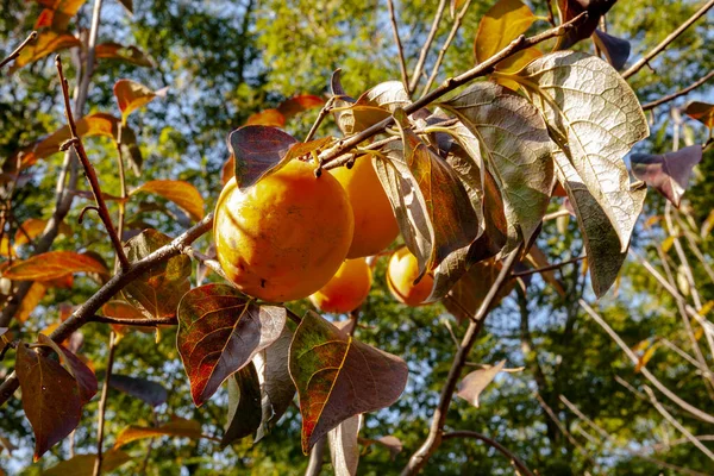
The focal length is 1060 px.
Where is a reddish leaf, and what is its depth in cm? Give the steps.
Location: (339, 377)
Edge pixels: (290, 355), (394, 401)
Span in the image = √((394 - 290)² + (401 - 355)²) = 114 px
True span ≈ 5.7 cm
Depth = focal length · true span / span in the image = 1060 · 5.7 / 114 = 53.0 cm
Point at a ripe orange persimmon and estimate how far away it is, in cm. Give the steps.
Location: (283, 232)
Edge pixels: (223, 269), (346, 195)
Span in the image = √((346 - 223)² + (269 - 195)²) = 144 px
True span ≈ 7.3 cm
Depth = focal length · true span / span in the image = 1060 · 7.3 / 144 = 53.7 cm
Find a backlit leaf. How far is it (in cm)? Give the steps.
Location: (590, 130)
Edge pixels: (559, 51), (628, 242)
Span in the image = √((628 - 559)² + (242 - 51)²) = 203 px
True span ≈ 9.4 cm
Depth = focal length · true span / span in the image = 1060 · 9.4 / 203 = 49.1 cm
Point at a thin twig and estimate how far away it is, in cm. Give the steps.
Location: (452, 86)
Edge pixels: (319, 157), (586, 12)
Span in the image = √((586 - 319)² + (157 - 12)²) = 304 px
True span ≈ 14.8 cm
Depth = focal length · true span / span in the image = 1060 · 14.8 / 304 = 51.6 cm
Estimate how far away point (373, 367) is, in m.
0.551
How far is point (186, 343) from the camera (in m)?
0.539
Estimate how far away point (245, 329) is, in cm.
55.7
